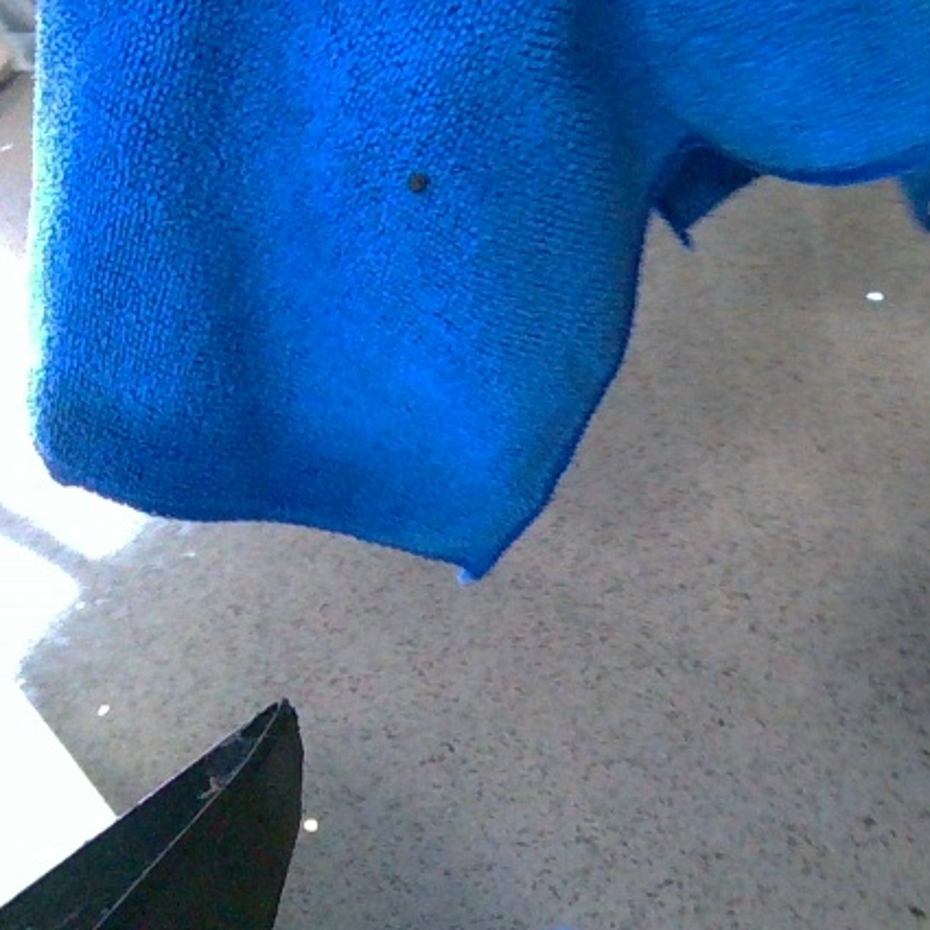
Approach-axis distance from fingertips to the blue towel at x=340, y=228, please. approx. 0.127 metres
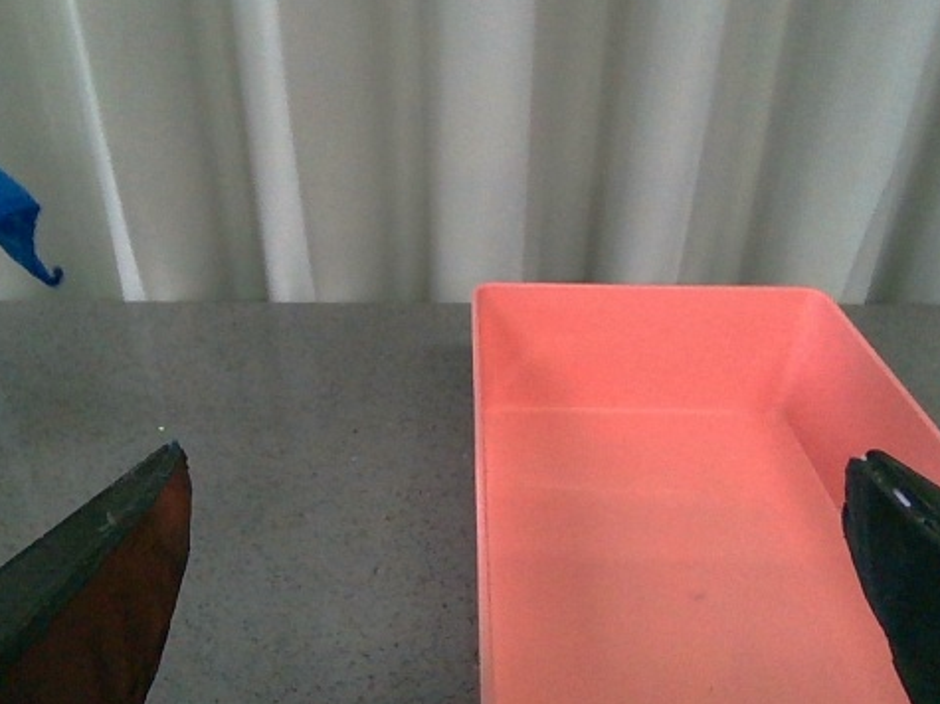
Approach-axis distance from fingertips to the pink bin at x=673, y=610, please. approx. 0.198 metres
